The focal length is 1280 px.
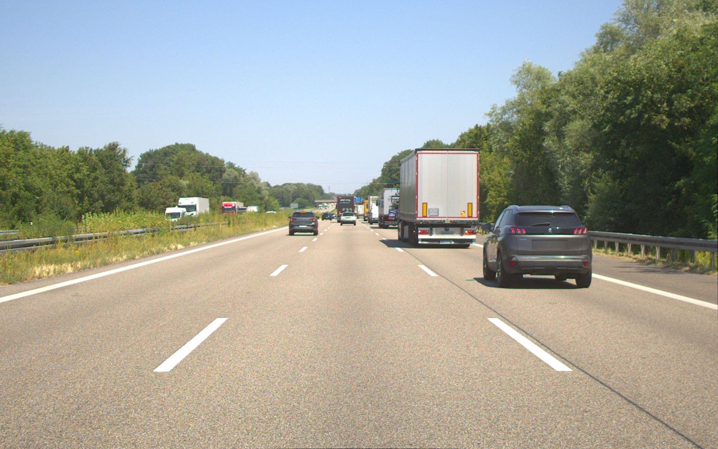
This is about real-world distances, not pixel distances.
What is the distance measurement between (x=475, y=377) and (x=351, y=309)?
7988mm

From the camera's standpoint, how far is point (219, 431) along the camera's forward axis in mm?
8843

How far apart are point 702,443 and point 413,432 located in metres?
1.91

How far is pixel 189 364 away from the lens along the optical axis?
494 inches

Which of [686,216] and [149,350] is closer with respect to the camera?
[149,350]

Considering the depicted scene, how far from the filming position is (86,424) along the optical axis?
8.97 meters

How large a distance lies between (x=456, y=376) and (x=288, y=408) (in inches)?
92.7

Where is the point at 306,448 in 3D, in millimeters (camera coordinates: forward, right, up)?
(8122, -318, -1438)

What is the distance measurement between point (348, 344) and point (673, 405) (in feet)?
16.8

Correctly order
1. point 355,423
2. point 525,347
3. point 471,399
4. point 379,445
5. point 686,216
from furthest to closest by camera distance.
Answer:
point 686,216 → point 525,347 → point 471,399 → point 355,423 → point 379,445

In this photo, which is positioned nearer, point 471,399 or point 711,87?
point 471,399

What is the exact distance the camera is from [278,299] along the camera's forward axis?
21.3 m

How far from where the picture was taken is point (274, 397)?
10.4 metres

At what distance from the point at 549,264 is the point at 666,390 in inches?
509

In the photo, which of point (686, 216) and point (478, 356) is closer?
point (478, 356)

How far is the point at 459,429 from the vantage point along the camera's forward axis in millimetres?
8846

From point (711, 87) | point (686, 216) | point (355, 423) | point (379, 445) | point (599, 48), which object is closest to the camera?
point (379, 445)

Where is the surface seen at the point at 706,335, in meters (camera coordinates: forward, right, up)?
(15.66, 4.28, -1.40)

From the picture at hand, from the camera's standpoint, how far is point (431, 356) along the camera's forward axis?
1338 cm

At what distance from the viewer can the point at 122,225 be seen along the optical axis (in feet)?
141

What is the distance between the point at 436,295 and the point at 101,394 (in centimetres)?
1271

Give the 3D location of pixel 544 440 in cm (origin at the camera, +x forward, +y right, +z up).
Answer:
(845, 124, -145)

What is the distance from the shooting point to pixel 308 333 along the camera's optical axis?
15686mm
